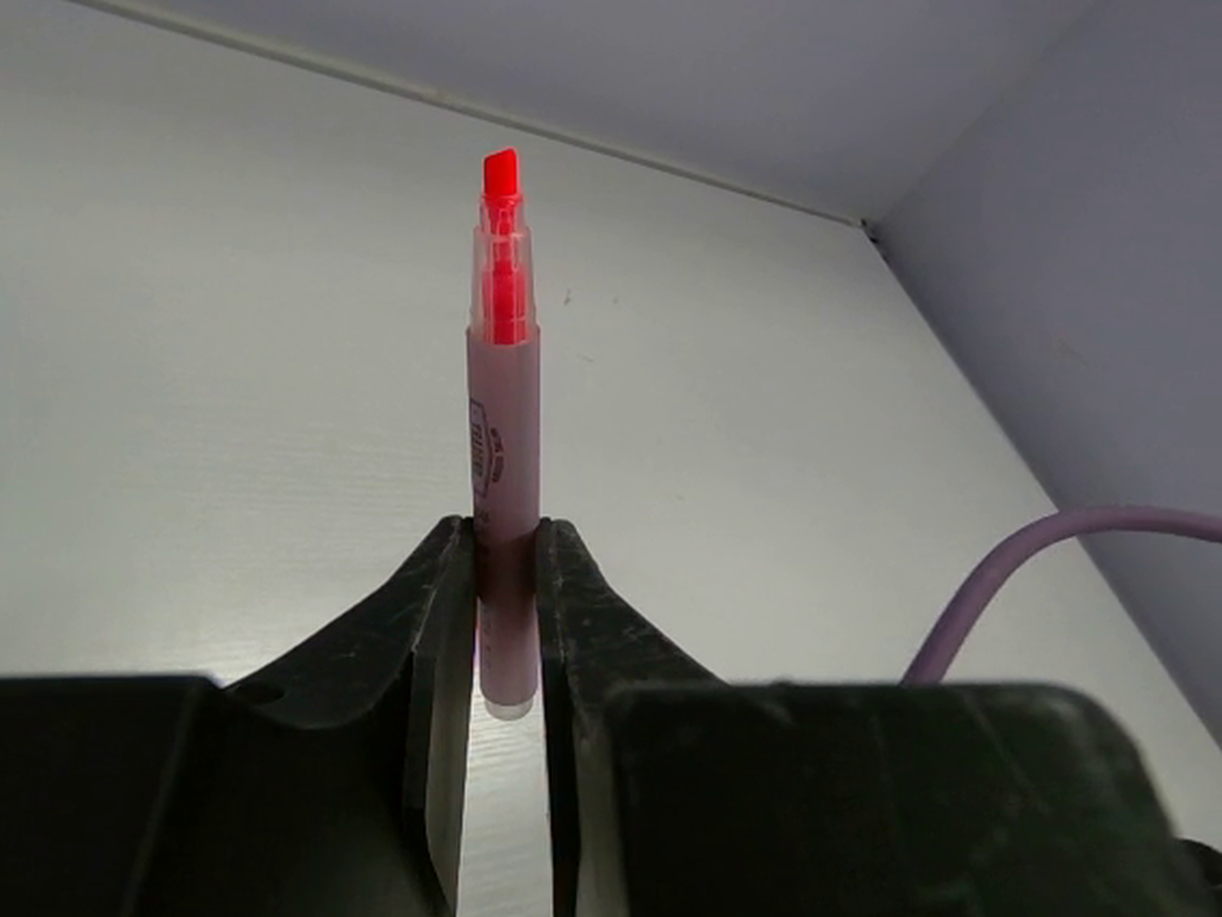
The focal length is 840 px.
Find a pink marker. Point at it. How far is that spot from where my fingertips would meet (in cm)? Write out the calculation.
Where the fingertips would meet: at (506, 534), depth ≈ 14.9 cm
Pink marker: at (502, 334), depth ≈ 12.1 cm
Ahead = object depth - fingertip depth = 12.1 - 14.9 = -2.8 cm
Right of the fingertips ≈ 0.1 cm
Down from the fingertips ≈ -3.2 cm
Distance = sqrt(ahead^2 + right^2 + down^2) = sqrt((-2.8)^2 + 0.1^2 + (-3.2)^2) = 4.3 cm
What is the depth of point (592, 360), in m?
0.528
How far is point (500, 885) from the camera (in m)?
0.310
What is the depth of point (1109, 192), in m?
0.750
